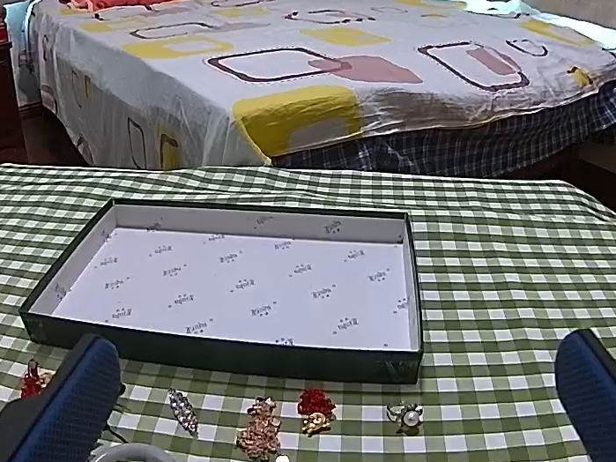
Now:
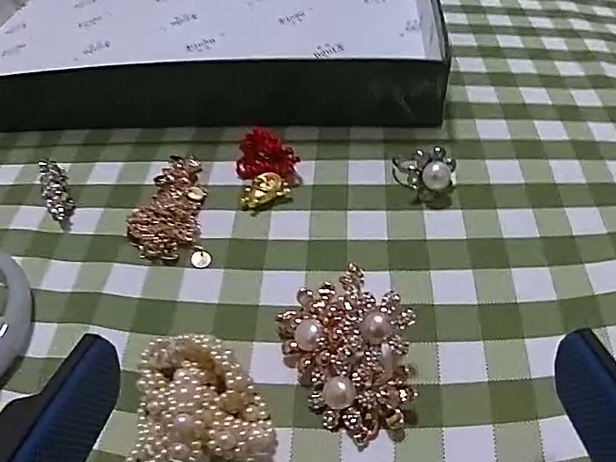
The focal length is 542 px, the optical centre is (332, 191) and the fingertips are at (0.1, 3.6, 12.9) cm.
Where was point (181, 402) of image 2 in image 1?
out of view
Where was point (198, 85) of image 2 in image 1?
[267, 354]
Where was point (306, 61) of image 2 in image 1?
[334, 348]
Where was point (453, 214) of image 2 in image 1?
[419, 438]
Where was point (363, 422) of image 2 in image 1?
out of view
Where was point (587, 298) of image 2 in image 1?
out of view
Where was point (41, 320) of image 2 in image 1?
out of view
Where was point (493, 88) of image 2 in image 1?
[450, 354]
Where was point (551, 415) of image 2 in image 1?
out of view
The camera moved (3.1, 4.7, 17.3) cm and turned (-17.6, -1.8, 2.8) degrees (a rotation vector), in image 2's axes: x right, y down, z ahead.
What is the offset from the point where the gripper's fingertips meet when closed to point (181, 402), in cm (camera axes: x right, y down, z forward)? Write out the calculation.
Same point in image 1: out of view, so can't triangulate
Depth ≈ 12.9 cm
Right of the camera ≈ -3.9 cm
Down from the camera ≈ 5.5 cm
From the fingertips = (right, down, depth) - fingertips = (-3.9, 5.5, 12.9) - (0.1, 3.6, 12.9) = (-4.0, 1.9, 0.0) cm
Is that point where the fingertips would close? maybe
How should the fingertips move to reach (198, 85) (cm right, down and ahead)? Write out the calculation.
Same point in image 1: (267, 354)
Lens distortion: too large to triangulate
Depth ≈ 23.0 cm
Right of the camera ≈ -5.9 cm
Down from the camera ≈ -4.6 cm
From the fingertips = (right, down, depth) - fingertips = (-5.9, -4.6, 23.0) - (0.1, 3.6, 12.9) = (-6.0, -8.2, 10.1) cm
Is that point where the fingertips would close? no
